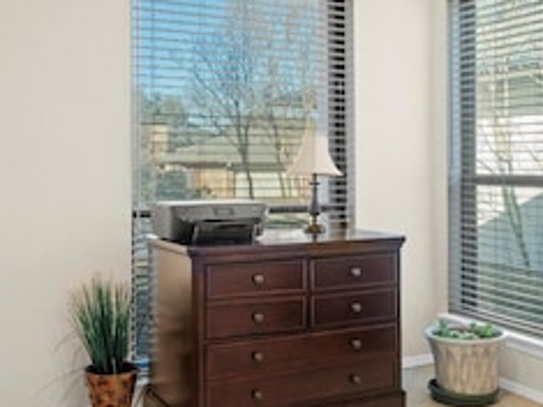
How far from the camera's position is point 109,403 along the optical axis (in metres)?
3.49

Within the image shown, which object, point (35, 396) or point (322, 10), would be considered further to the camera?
point (322, 10)

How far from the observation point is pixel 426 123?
15.1 ft

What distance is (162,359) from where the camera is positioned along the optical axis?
12.0 feet

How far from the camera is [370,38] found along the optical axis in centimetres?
440

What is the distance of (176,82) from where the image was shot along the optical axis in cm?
396

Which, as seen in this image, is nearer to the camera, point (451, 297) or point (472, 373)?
point (472, 373)

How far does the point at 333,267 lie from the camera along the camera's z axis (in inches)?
141

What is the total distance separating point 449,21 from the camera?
4.47 metres

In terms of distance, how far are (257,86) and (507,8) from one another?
1.40 meters

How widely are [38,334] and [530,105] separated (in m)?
2.65

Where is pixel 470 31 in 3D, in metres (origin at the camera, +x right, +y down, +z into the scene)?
(1.14, -0.99, 4.39)

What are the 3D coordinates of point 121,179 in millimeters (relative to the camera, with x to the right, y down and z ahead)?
(-717, -122, 3812)

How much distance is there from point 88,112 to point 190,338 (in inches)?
46.9

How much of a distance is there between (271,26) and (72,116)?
1189mm

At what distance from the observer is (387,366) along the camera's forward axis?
12.2ft

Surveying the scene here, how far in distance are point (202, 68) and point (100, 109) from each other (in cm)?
59

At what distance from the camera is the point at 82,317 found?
3.66 meters

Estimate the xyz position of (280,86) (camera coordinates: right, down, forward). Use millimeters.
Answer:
(56, -638, 4231)

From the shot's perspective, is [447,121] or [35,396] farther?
[447,121]

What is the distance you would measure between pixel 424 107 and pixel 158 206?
1825 millimetres
